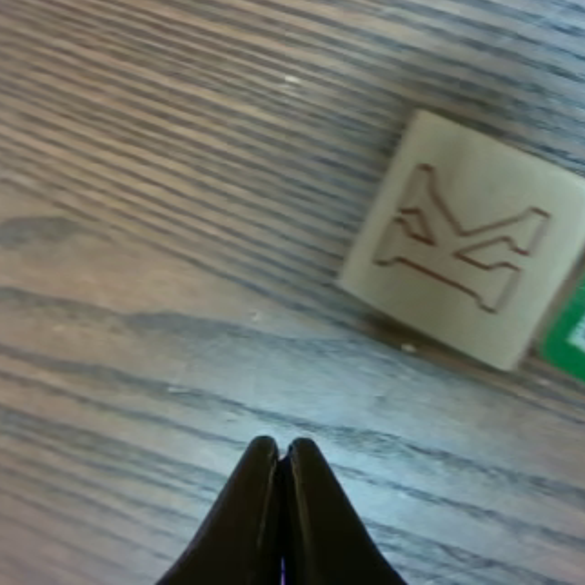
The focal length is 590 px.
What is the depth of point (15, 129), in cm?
14.1
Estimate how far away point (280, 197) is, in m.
0.124
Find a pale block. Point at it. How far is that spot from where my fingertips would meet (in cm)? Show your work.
Where the fingertips would meet: at (278, 472), depth ~ 9.5 cm
Pale block: at (485, 218), depth ~ 8.4 cm
Ahead = object depth - fingertip depth = 8.4 - 9.5 = -1.1 cm
Right of the fingertips ~ 3.0 cm
Down from the fingertips ~ -4.0 cm
Straight-line distance = sqrt(ahead**2 + right**2 + down**2) = sqrt((-1.1)**2 + 3.0**2 + (-4.0)**2) = 5.1 cm
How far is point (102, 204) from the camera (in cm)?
13.7
